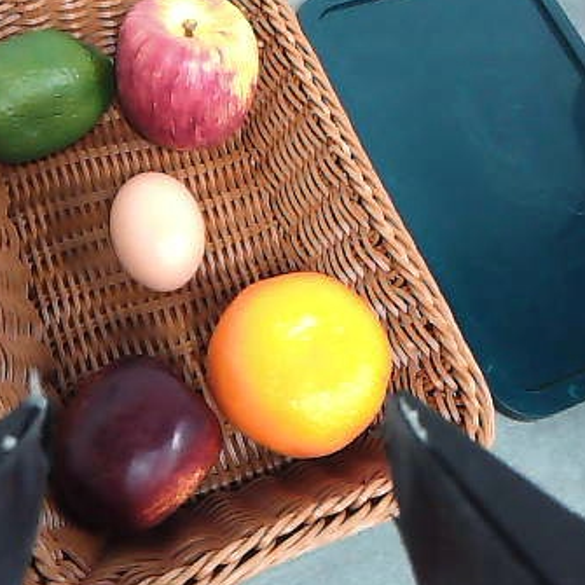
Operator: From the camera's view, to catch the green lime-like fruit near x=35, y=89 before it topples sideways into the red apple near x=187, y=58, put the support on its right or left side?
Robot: right
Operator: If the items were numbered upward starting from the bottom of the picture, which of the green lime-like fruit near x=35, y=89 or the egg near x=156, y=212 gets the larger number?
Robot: the green lime-like fruit
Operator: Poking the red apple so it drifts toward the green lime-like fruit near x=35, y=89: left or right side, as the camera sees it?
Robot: right
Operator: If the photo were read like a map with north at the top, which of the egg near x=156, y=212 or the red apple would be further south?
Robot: the egg
